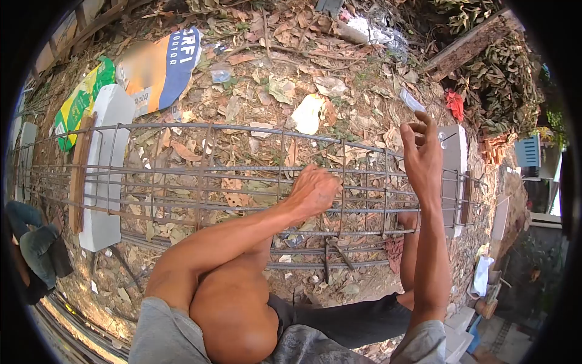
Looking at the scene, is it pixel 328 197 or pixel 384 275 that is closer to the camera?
pixel 328 197

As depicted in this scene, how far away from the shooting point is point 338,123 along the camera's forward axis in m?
0.700

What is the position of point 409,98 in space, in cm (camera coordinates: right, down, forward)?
(63.5, -49.6, 73.5)

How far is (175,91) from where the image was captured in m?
0.515

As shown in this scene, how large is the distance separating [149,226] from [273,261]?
500 millimetres

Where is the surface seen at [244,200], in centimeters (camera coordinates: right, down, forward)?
(-15.3, 2.8, 61.9)

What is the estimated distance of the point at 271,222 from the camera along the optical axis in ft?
1.115

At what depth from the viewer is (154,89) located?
0.490 m

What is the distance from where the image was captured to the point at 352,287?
70.9 centimetres

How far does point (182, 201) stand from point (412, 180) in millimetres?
676

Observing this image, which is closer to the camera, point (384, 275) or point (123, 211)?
point (123, 211)

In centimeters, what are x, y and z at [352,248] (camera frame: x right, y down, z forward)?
(26.5, 23.6, 72.9)

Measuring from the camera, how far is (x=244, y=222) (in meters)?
0.319

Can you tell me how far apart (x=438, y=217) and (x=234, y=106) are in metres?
0.678

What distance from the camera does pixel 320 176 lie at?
1.272 ft

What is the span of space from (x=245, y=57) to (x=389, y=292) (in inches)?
51.20

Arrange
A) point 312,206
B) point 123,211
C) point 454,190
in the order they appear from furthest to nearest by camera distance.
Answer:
1. point 454,190
2. point 123,211
3. point 312,206

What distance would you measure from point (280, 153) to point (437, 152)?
1.645 feet

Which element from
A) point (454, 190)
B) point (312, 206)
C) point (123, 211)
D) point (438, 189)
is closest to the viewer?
point (438, 189)

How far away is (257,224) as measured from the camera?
32.8cm

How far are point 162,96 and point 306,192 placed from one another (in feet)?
2.129

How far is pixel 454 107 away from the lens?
0.729 meters
